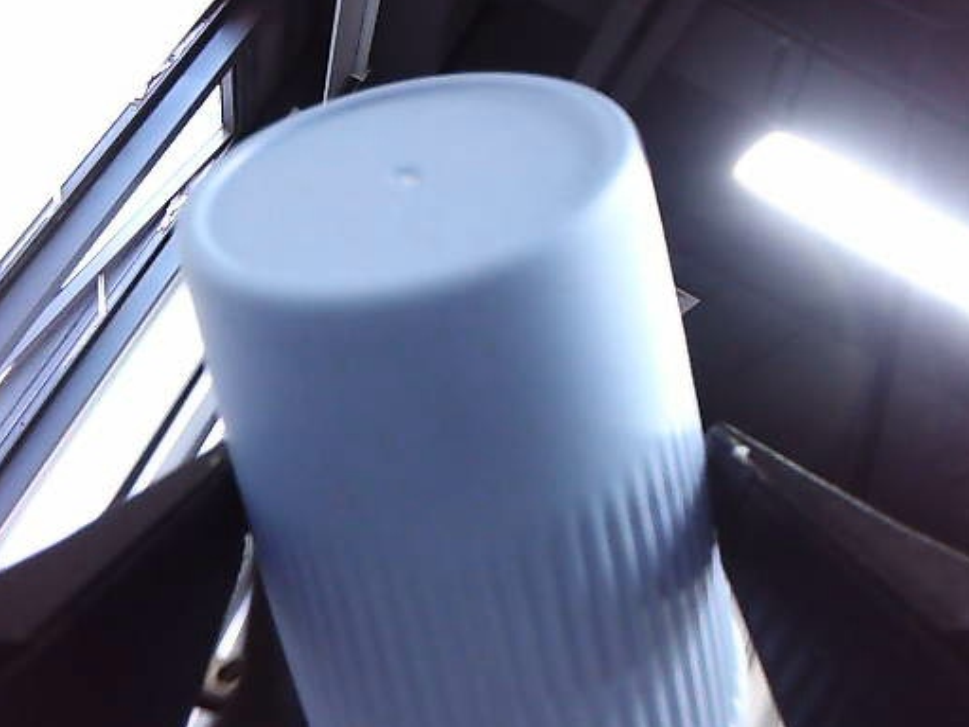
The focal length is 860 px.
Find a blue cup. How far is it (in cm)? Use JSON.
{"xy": [449, 398], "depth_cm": 8.9}
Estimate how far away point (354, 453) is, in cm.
9.2
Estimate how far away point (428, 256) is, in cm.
9.0
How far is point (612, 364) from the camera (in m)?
0.096
